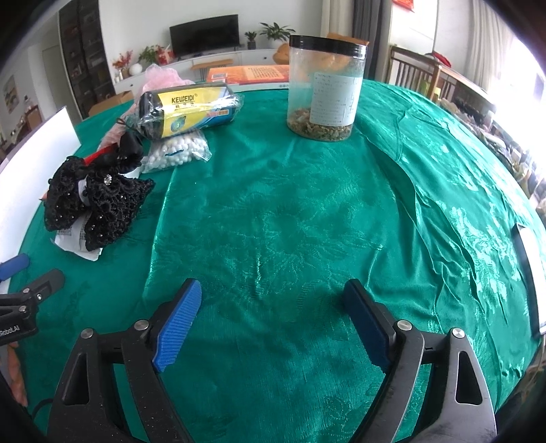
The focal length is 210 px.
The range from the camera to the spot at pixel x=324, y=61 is 150 mm.
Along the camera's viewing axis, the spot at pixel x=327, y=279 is 120 mm out.
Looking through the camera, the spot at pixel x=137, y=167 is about 143 mm away.
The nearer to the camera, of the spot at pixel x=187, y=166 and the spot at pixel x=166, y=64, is the spot at pixel x=187, y=166.
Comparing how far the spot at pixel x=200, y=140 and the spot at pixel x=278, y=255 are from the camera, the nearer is the spot at pixel x=278, y=255.
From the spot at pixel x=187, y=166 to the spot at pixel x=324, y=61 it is 169 mm.
